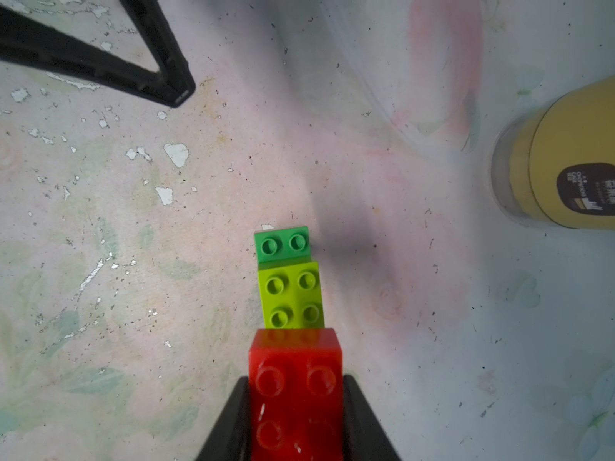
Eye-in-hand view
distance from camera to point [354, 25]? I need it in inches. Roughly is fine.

10 inches.

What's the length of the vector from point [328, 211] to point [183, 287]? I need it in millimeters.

153 millimeters.

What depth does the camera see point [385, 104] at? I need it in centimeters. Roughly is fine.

26 centimeters.

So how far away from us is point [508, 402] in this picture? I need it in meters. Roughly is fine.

0.32 meters.

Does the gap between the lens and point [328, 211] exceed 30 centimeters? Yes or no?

No.

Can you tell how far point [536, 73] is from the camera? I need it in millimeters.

293 millimeters.

